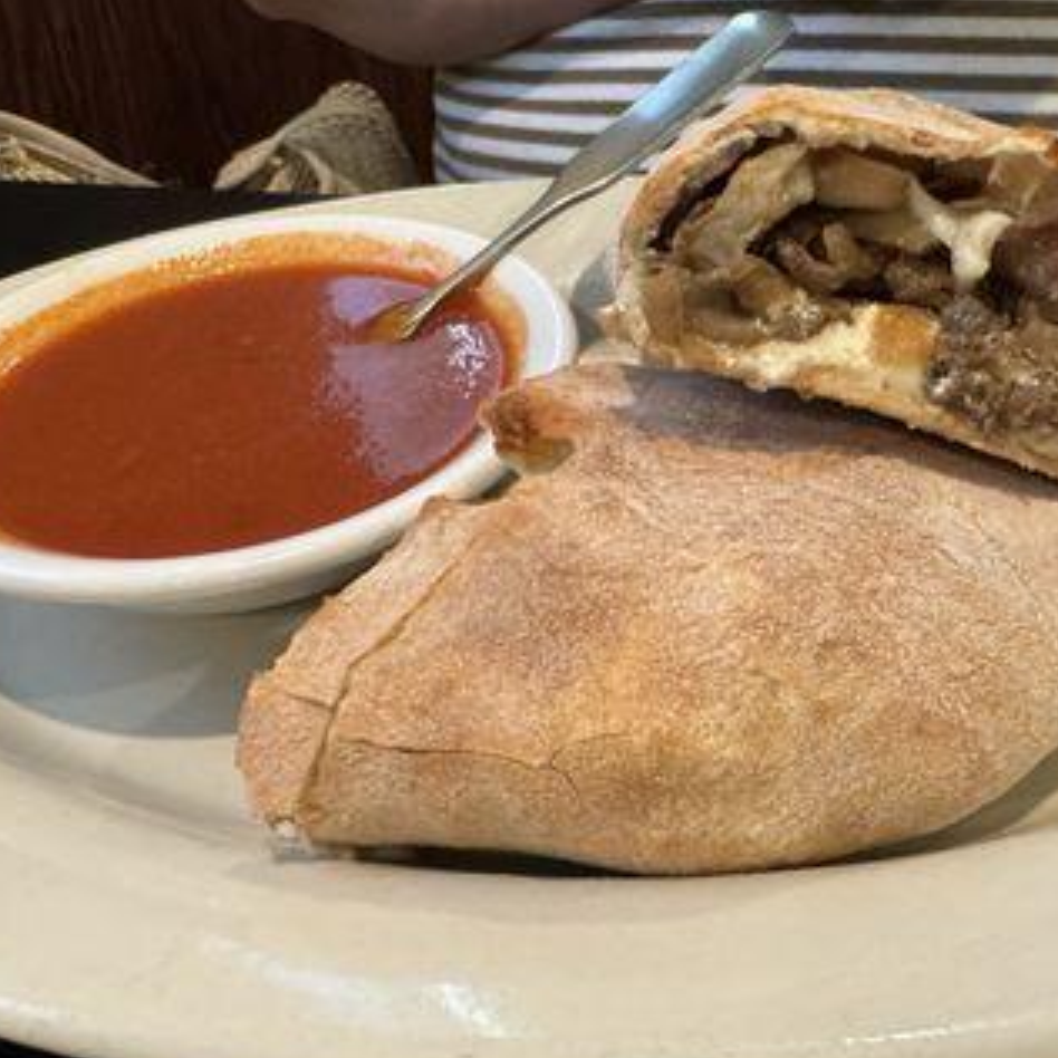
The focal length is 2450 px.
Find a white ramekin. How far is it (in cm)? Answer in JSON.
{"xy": [182, 570], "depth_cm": 40.0}
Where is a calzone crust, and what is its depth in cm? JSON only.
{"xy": [714, 641], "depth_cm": 36.1}
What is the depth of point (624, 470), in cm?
39.4
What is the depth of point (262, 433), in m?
0.440
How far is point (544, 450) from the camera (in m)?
0.411
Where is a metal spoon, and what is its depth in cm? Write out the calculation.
Location: (614, 152)
Endpoints: (369, 336), (781, 15)
Size in pixels = sqrt((781 - 369)^2 + (336 - 15)^2) = 522 px
Physical size ≈ 11.0 cm
Distance = focal length * physical size / size in pixels = 2450 * 11.0 / 522 = 51.6 cm
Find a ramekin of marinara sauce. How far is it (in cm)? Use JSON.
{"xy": [215, 400], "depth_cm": 45.1}
